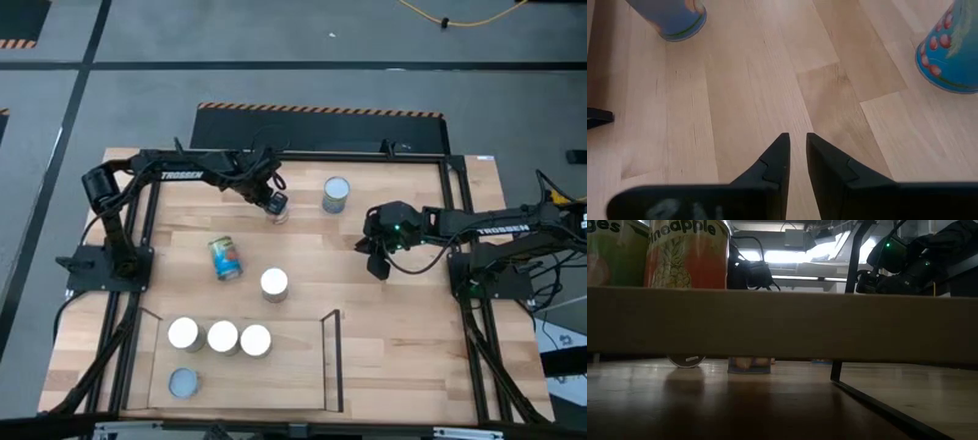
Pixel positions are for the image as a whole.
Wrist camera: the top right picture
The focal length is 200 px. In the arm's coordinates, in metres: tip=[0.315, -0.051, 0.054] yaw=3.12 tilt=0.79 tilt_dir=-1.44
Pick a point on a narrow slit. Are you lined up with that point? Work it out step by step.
Narrow slit: pixel (797, 152)
Where the gripper would land if lowered straight down: (807, 162)
Error right in the image: about -0.008 m
Error up in the image: about 0.009 m
Image right, in the arm's axes = (cos(yaw), sin(yaw)) = (cos(3.12), sin(3.12)) = (-1.000, 0.022)
Image up, in the arm's axes = (-sin(yaw), cos(yaw)) = (-0.022, -1.000)
Move = error right * image right + error up * image up = -0.008 * (-1.000, 0.022) + 0.009 * (-0.022, -1.000) = (0.008, -0.009) m
Target = tip + move = (0.315, -0.051) + (0.008, -0.009) = (0.323, -0.060) m
Distance to move = sqrt(0.008^2 + (-0.009)^2) = 0.012 m
Lined up (within 0.02 m)? 0.012 < 0.02, so yes
